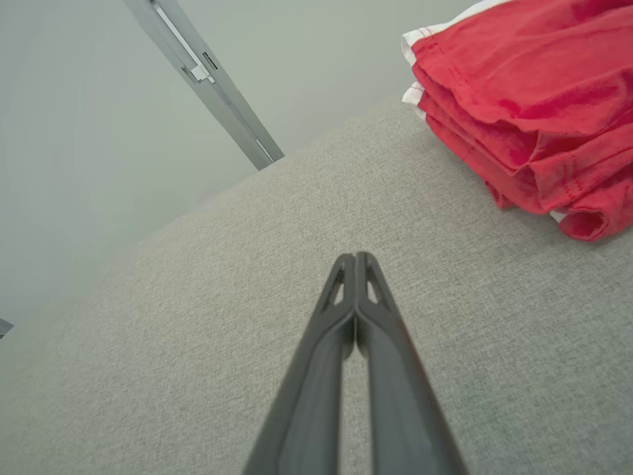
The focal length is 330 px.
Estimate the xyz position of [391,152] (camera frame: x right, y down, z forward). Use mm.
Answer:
(69, -77, 292)

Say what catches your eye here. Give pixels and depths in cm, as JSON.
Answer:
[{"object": "folded red garment", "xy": [581, 99], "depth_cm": 13.6}, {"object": "grey post", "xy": [212, 86], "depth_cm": 67.3}]

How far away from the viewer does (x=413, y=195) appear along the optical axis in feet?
0.774

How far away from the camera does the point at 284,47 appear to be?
0.637 m

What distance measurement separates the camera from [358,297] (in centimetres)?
8.2

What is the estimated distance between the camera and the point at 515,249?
6.60 inches

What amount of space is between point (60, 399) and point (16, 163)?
680 millimetres

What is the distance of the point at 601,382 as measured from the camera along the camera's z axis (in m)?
0.117

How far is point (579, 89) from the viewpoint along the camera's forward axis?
13.6 cm

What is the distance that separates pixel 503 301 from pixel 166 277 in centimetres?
31.9

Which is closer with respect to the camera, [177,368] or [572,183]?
[572,183]

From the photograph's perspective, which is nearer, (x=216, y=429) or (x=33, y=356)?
(x=216, y=429)

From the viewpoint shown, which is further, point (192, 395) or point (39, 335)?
point (39, 335)

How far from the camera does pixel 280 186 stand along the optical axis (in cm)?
36.8

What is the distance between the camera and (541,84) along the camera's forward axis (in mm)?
153

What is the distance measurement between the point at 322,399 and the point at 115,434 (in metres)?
0.254

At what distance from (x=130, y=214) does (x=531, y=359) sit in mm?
909

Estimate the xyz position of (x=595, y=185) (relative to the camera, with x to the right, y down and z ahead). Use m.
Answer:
(0.125, -0.023, 0.133)
